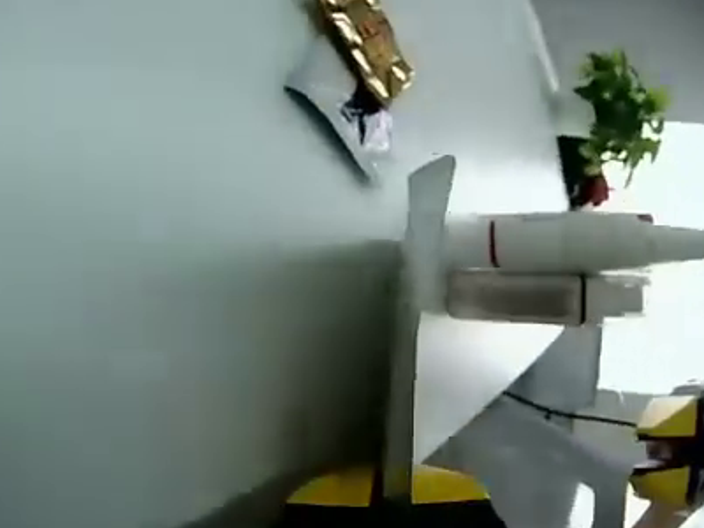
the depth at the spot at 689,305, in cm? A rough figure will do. 155 centimetres.
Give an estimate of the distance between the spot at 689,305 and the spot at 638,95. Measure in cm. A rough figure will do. 165 centimetres.
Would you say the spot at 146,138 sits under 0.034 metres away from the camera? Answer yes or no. No.
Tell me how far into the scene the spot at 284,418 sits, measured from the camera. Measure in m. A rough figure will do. 0.11 metres.
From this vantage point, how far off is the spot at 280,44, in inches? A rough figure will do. 4 inches.
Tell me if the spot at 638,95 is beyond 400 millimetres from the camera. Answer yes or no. Yes.
